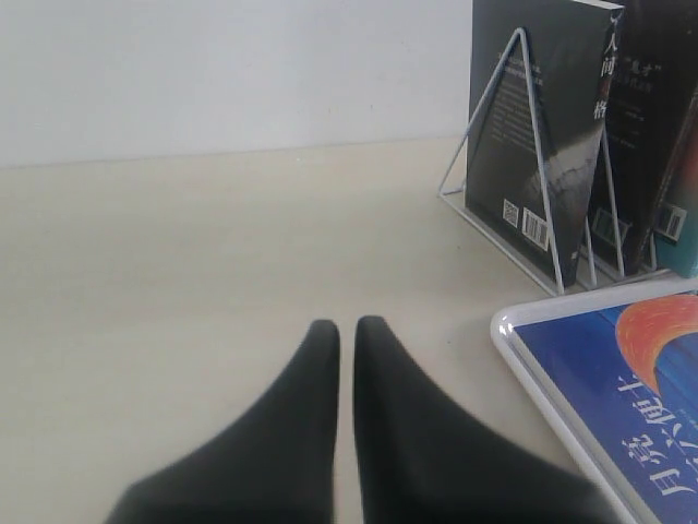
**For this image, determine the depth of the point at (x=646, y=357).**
The camera is separated from the point at (x=646, y=357) by 36.0 cm.

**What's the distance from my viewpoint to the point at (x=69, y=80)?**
The point at (x=69, y=80) sits 60.0 cm from the camera.

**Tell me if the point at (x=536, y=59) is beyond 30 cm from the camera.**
Yes

